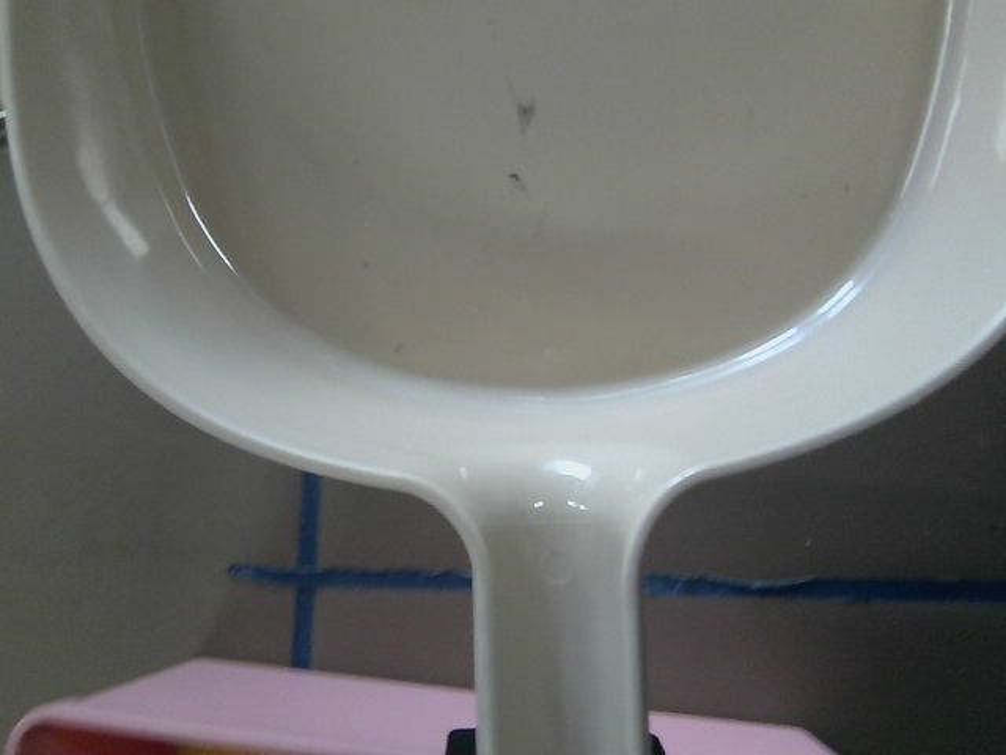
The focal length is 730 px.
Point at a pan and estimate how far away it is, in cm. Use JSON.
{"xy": [536, 172], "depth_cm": 18.4}
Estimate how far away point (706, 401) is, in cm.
16.9
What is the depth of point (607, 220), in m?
0.183
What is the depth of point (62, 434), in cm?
37.8
